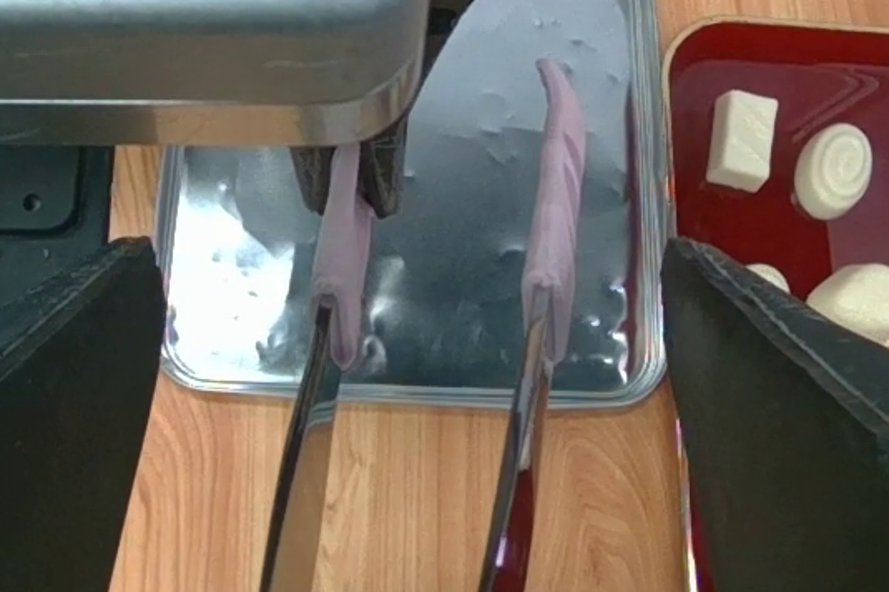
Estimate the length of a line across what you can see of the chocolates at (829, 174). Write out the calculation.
Actual size ≈ 3.7 cm
Endpoints: (800, 204), (867, 137)
Apparent size = sqrt((867 - 800)^2 + (204 - 137)^2) = 95 px
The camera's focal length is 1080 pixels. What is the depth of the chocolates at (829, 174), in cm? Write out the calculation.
Distance from the camera = focal length * actual size / apparent size = 1080 * 3.7 / 95 = 42.1 cm
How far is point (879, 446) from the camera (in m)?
0.079
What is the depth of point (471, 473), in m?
0.374
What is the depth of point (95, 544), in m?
0.119
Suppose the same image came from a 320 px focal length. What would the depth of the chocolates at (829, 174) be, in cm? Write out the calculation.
Distance from the camera = focal length * actual size / apparent size = 320 * 3.7 / 95 = 12.5 cm
